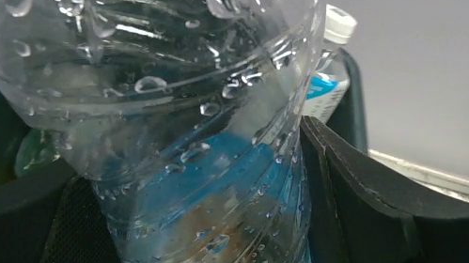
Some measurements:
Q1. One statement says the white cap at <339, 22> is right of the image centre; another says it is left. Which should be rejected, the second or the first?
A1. the second

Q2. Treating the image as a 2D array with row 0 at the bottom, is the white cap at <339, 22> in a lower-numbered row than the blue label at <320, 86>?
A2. no

